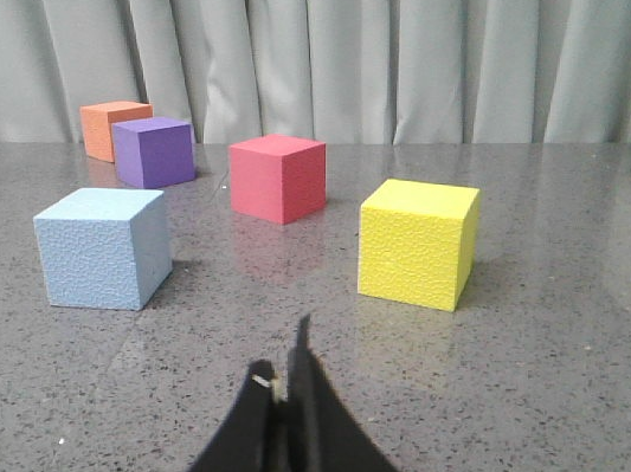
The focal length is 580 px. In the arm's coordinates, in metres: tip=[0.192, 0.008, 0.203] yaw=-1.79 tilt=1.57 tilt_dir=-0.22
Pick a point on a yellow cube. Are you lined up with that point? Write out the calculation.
Yellow cube: pixel (418, 226)
Going straight down, the gripper lands: below the image
Error right in the image ≈ 0.075 m
Error up in the image ≈ 0.219 m
Image right, in the arm's axes = (cos(yaw), sin(yaw)) = (cos(-1.79), sin(-1.79)) = (-0.217, -0.976)
Image up, in the arm's axes = (-sin(yaw), cos(yaw)) = (0.976, -0.217)
Move = error right · image right + error up · image up = 0.075 · (-0.217, -0.976) + 0.219 · (0.976, -0.217) = (0.197, -0.121) m
Goal = tip + move = (0.192, 0.008) + (0.197, -0.121) = (0.389, -0.113) m
Length of the move = √(0.197² + (-0.121)²) = 0.231 m
Lined up (within 0.02 m)? 0.231 ≥ 0.02, so no
